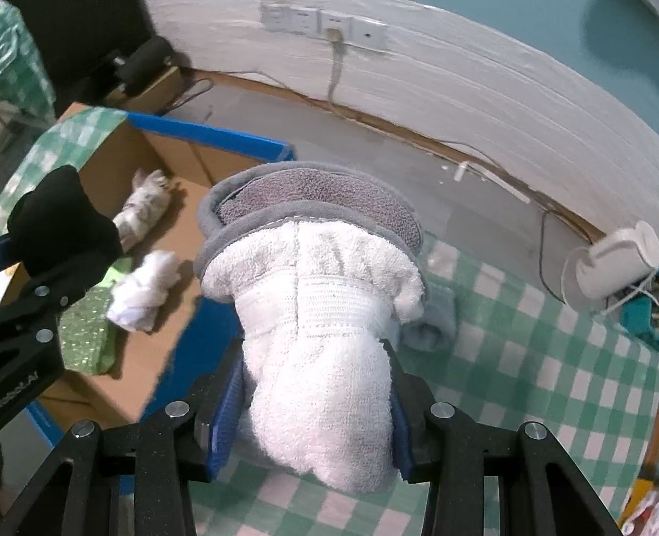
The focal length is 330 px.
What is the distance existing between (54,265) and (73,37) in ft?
3.35

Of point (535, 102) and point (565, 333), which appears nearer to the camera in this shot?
point (565, 333)

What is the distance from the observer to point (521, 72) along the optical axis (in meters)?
0.51

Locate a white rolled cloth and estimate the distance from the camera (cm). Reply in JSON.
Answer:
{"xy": [144, 288], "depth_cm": 27.3}

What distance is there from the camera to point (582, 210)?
0.71 metres

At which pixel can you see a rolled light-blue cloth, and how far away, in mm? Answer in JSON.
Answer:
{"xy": [434, 321], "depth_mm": 274}

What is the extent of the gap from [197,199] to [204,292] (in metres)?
0.29

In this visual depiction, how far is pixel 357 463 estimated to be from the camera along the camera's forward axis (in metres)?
0.07

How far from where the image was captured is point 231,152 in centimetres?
27.0

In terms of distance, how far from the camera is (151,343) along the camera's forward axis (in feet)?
0.97

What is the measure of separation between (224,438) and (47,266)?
0.12 m

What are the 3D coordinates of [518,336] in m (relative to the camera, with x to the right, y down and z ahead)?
(0.208, 0.074, 0.309)

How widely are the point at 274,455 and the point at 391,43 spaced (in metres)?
0.79

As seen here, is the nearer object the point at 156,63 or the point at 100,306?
the point at 100,306

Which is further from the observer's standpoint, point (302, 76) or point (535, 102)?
point (302, 76)

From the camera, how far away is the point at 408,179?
812 mm

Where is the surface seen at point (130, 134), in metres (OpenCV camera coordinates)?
(-0.225, -0.154, 0.301)

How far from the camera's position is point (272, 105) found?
905mm

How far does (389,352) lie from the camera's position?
0.330 feet

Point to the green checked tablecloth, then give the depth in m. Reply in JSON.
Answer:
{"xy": [534, 373], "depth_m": 0.299}
